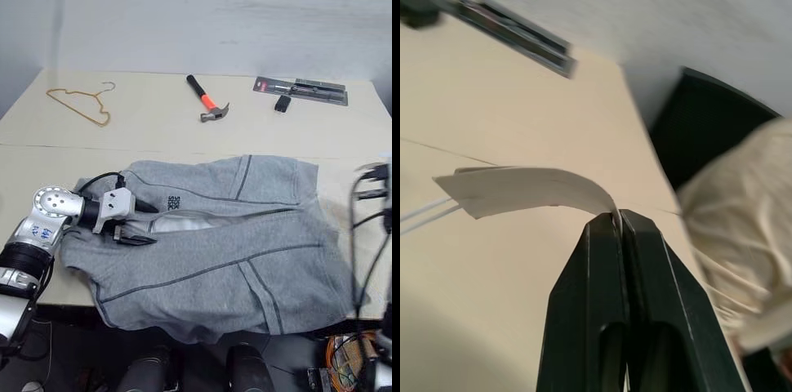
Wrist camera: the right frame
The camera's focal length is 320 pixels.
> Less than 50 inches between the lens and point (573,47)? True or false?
True
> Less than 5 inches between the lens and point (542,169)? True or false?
True
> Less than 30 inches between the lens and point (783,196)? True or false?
True
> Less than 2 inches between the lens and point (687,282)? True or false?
False
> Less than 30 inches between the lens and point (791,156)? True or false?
True
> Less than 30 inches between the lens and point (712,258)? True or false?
True
